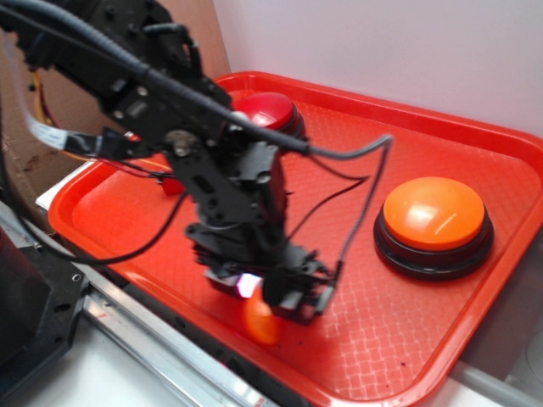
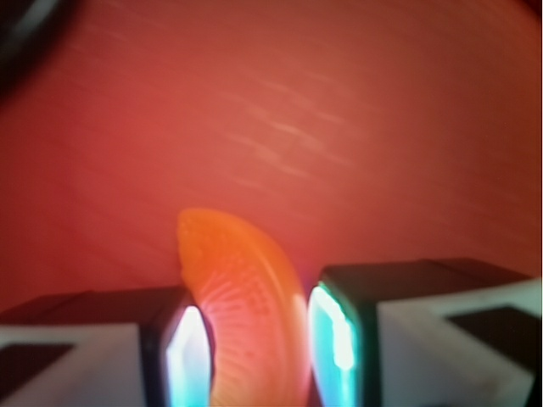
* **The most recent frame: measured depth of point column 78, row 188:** 7.6 centimeters
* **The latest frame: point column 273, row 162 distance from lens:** 7.9 centimeters
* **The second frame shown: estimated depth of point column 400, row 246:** 7.8 centimeters
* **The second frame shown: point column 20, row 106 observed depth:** 7.7 centimeters
